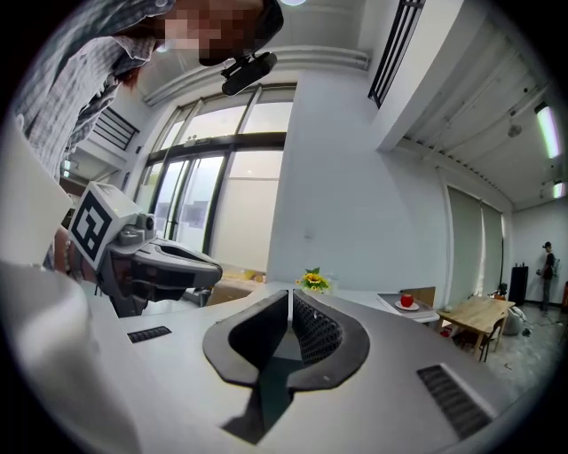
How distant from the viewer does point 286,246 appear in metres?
1.33

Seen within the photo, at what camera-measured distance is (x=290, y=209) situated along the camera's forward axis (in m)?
1.39

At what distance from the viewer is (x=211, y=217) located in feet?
5.83

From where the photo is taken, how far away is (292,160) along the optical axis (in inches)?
57.88

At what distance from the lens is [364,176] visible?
1.36 meters

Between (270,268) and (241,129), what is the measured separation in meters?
2.27

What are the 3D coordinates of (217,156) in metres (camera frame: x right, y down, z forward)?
(-1.203, -1.171, 1.979)

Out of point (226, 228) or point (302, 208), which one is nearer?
point (302, 208)

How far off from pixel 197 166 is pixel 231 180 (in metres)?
0.86

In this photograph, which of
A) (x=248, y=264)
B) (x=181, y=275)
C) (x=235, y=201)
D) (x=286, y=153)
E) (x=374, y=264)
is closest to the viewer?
(x=181, y=275)

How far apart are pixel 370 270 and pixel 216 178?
240.9cm

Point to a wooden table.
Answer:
(479,313)

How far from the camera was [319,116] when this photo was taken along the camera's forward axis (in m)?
1.54

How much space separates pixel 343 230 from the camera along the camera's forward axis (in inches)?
51.08

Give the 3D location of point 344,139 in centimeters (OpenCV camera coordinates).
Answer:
(70.9, -108.0, 144.8)

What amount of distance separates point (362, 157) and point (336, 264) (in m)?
1.28

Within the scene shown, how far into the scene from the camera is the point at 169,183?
6.595ft

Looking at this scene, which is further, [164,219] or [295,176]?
[164,219]
